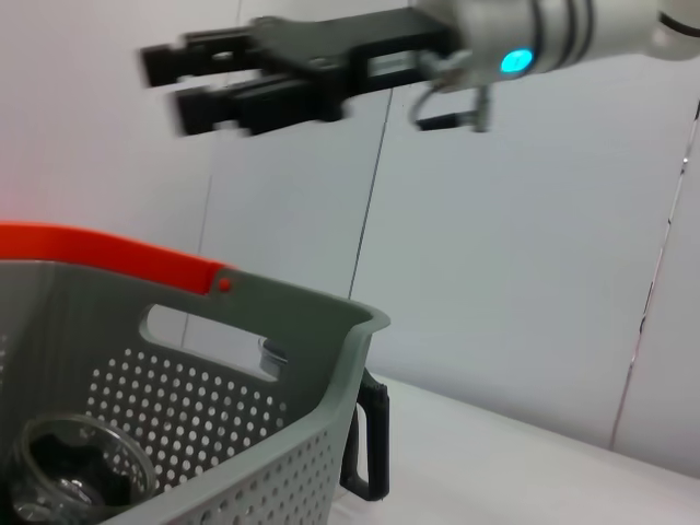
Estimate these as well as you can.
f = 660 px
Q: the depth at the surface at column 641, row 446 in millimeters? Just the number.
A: 841
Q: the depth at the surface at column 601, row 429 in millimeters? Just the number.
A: 857
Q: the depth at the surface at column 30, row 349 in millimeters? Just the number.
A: 441
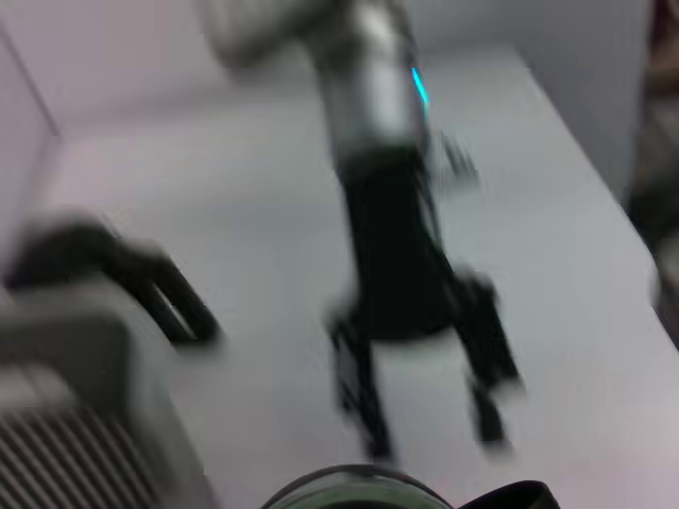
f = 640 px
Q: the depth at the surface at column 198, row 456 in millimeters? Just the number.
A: 444
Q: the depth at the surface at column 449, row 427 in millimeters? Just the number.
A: 429
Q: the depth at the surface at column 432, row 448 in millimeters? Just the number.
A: 421
